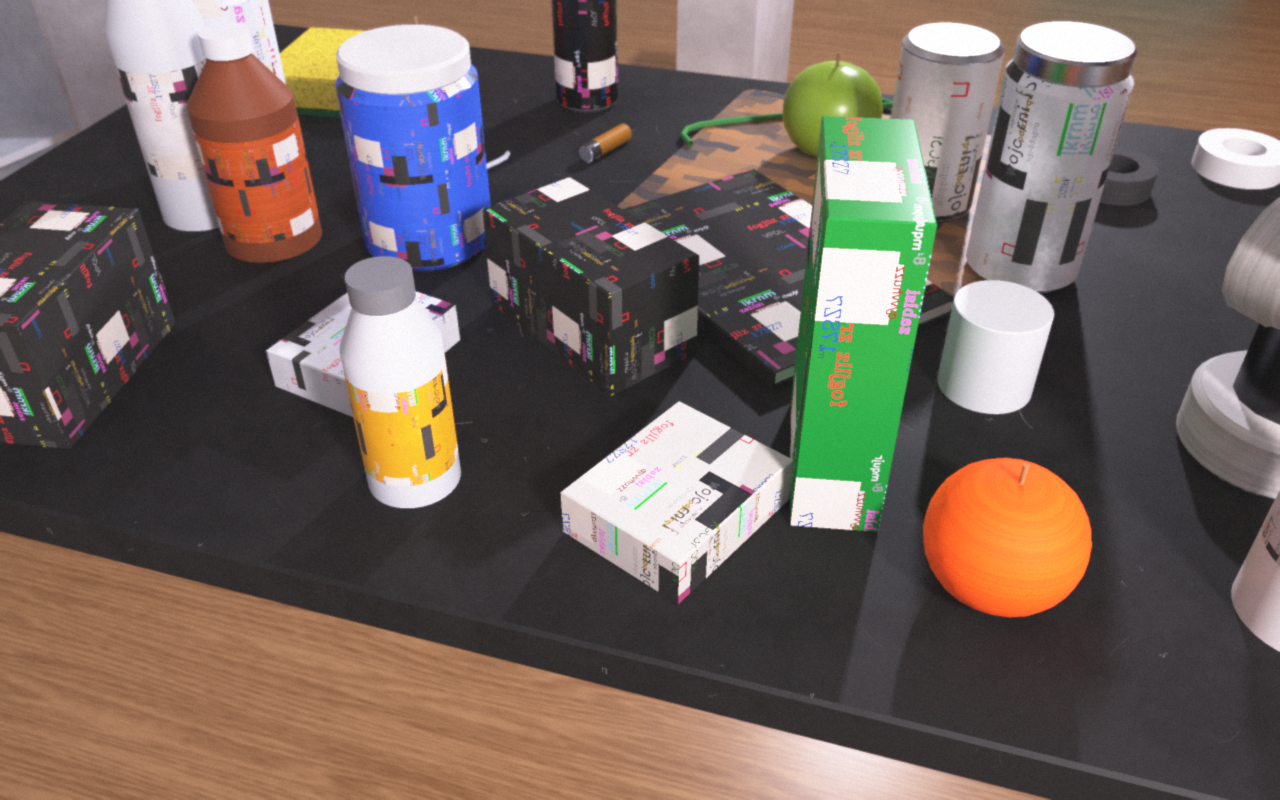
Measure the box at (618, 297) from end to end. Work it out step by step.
True span ≈ 14.7 cm
Edge pixels: (497, 204), (692, 354)
Span in pixels = sqrt((692 - 497)^2 + (354 - 204)^2) = 246 px
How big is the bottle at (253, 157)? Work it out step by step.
True span ≈ 15.3 cm
Edge pixels: (220, 23), (279, 260)
Span in pixels = sqrt((279 - 220)^2 + (260 - 23)^2) = 244 px
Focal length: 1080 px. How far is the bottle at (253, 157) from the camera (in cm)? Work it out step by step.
Distance from the camera = focal length * true span / span in pixels = 1080 * 15.3 / 244 = 67.7 cm
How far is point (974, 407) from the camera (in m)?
0.61
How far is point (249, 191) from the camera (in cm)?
70.1
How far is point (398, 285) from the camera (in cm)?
48.2
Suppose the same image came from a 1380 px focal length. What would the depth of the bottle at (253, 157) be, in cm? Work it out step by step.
Distance from the camera = focal length * true span / span in pixels = 1380 * 15.3 / 244 = 86.5 cm
